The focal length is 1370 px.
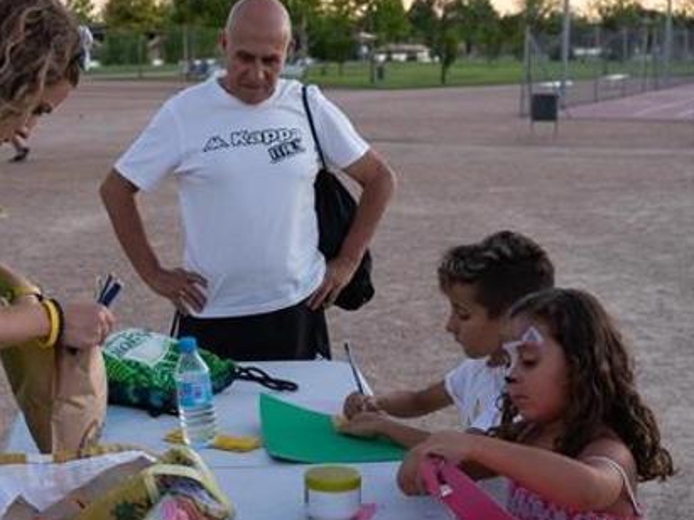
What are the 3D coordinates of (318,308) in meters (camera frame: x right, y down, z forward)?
(-0.09, 0.15, 4.43)

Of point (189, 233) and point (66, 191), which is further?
point (66, 191)

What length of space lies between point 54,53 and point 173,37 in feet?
200

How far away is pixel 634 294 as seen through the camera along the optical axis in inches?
365

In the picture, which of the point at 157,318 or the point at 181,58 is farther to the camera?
the point at 181,58

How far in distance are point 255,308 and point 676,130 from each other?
21.5 m

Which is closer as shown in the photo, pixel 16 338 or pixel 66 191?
pixel 16 338

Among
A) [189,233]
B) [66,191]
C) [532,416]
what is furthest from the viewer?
[66,191]

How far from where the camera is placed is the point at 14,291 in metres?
2.76

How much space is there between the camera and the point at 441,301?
29.4 feet

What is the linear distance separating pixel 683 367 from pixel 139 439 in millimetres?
4853

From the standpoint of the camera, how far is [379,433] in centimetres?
300

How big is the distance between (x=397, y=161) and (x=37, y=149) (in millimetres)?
5502

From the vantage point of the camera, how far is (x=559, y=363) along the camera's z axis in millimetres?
2537

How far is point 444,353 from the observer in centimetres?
752

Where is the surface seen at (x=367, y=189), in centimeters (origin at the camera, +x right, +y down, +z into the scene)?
(6, -23, 460)

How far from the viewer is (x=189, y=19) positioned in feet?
210

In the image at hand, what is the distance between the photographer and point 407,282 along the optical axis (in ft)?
31.7

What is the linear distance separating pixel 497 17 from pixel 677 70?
2058 centimetres

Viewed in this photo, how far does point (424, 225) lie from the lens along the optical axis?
1237 cm

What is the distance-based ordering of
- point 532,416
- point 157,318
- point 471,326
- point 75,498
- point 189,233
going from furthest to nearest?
1. point 157,318
2. point 189,233
3. point 471,326
4. point 532,416
5. point 75,498

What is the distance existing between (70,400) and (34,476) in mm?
494

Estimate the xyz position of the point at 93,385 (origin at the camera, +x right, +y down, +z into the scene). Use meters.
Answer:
(-0.50, 0.25, 2.67)
